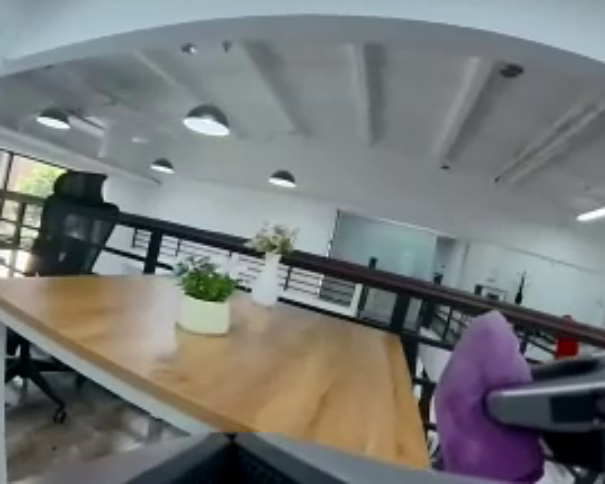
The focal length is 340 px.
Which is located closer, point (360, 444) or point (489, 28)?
point (360, 444)

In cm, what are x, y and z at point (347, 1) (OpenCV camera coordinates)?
(26.5, -116.7, 151.2)

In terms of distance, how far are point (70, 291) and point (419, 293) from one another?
125.5 centimetres

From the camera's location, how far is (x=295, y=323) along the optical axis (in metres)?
1.101

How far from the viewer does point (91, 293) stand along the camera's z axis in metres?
0.779

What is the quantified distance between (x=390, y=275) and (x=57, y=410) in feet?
5.169

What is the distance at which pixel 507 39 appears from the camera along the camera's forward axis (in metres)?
1.375

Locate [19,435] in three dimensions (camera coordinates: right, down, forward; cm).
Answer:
(-111.0, 80.0, 94.0)

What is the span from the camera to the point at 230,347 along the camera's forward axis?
0.702m

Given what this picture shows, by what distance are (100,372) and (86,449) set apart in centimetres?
98.5

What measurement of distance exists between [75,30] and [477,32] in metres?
2.581

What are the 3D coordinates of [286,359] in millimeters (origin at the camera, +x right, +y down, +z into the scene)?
(-29, 258, 729)

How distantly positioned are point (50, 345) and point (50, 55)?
9.082 feet

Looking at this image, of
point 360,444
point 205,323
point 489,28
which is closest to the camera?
point 360,444

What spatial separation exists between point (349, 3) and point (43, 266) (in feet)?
6.688

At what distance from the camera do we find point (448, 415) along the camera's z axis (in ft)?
0.852

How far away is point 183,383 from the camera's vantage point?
1.562 ft

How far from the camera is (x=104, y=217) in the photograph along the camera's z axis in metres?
1.461

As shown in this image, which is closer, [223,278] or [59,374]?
[223,278]

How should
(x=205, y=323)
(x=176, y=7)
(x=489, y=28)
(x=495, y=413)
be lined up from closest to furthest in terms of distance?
(x=495, y=413)
(x=205, y=323)
(x=489, y=28)
(x=176, y=7)

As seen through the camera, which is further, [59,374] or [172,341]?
[59,374]

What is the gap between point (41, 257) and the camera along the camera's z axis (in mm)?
1420

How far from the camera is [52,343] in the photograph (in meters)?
0.508
